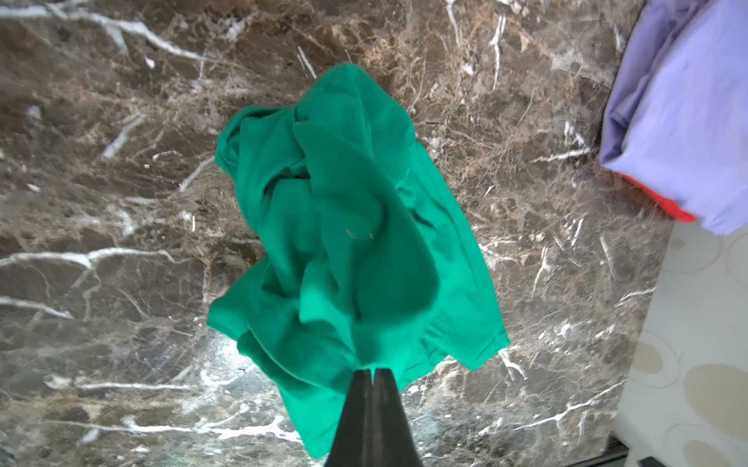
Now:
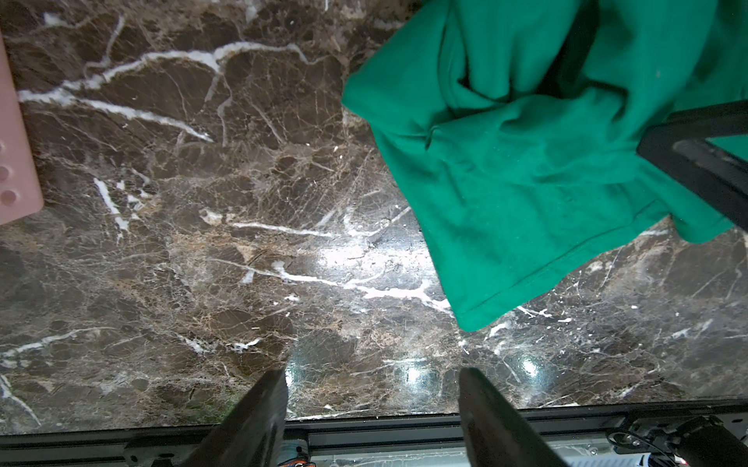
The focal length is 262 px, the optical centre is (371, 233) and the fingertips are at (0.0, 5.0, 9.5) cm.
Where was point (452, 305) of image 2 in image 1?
[301, 436]
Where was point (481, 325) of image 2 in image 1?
[327, 451]
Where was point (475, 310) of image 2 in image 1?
[319, 439]
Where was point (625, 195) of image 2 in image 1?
[421, 342]
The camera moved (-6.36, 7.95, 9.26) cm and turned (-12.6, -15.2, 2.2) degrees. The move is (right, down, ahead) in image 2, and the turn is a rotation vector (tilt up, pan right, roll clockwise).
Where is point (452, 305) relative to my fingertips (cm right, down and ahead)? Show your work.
Match in image 1: (301, 436)
Lens distortion: small
With the camera's turn undone = (301, 436) rotated by (12.6, 15.2, -2.2) degrees = (382, 353)
Shift in x = 382 - 452 = -70 px
Pixels from centre = 382 - 371 = 11 px
Depth = (focal length * move right - pixels from centre * move ahead) / shift = (262 * (-6.36) - 11 * 9.26) / (-70) = (-1666.32 - 101.86) / (-70) = -1768.18 / (-70) = 25.3 cm
Right of the camera: about 7.9 cm
Down from the camera: about 6.5 cm
Offset = (right, down, depth) - fingertips = (7.9, 6.5, 25.3) - (0.0, 5.0, 9.5) = (7.9, 1.5, 15.8) cm
Between the fingers? no
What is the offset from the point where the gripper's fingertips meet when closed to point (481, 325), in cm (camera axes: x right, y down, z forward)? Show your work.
Match in image 1: (327, 451)
Lens distortion: small
With the camera's turn undone = (327, 451) rotated by (12.6, 15.2, -2.2) degrees = (405, 367)
Shift in x = 405 - 481 = -76 px
Pixels from centre = 405 - 371 = 34 px
Depth = (focal length * move right - pixels from centre * move ahead) / shift = (262 * (-6.36) - 34 * 9.26) / (-76) = (-1666.32 - 314.84) / (-76) = -1981.16 / (-76) = 26.1 cm
Right of the camera: about 11.0 cm
Down from the camera: about 8.6 cm
Offset = (right, down, depth) - fingertips = (11.0, 8.6, 26.1) - (0.0, 5.0, 9.5) = (11.0, 3.6, 16.6) cm
Between the fingers? no
